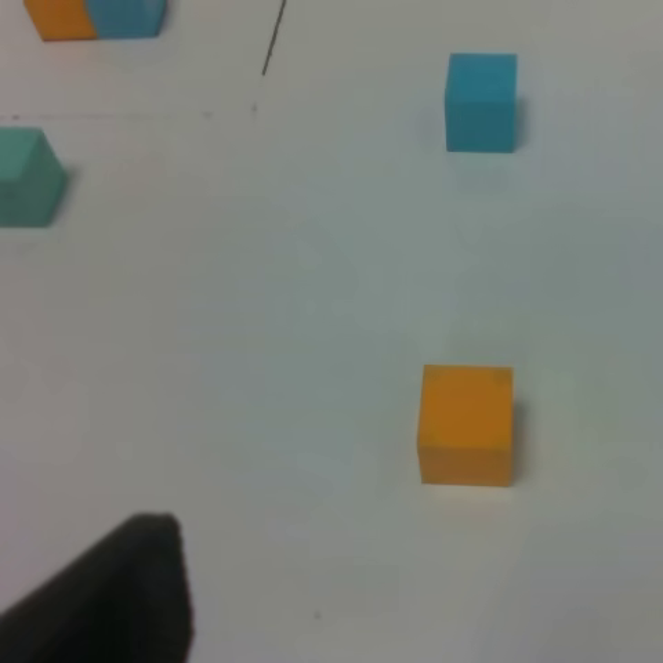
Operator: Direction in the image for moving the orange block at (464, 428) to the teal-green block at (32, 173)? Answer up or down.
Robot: up
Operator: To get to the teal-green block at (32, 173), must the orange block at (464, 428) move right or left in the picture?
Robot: left
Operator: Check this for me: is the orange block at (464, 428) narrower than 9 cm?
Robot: yes
